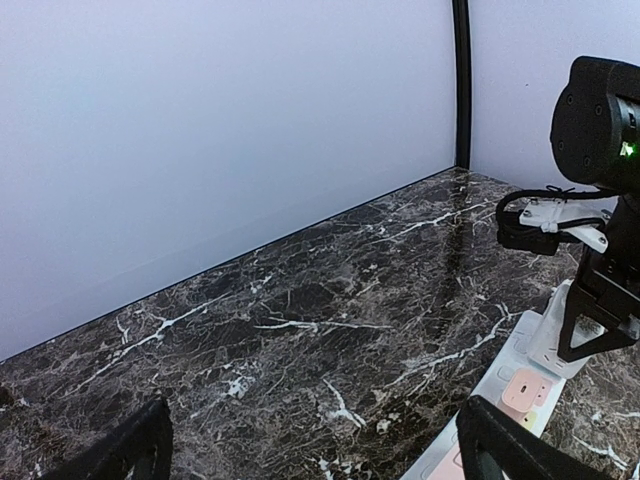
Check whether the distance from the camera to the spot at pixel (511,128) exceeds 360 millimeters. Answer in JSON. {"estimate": true}
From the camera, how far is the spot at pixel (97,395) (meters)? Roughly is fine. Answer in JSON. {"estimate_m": 0.34}
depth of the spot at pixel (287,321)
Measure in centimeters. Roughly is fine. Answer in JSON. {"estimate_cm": 43}
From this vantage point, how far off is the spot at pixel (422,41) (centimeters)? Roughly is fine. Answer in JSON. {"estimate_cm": 65}
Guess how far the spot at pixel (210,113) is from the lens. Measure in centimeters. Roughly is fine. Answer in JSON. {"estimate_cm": 48}
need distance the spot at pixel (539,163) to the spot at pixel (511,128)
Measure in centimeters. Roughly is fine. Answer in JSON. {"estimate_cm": 11}
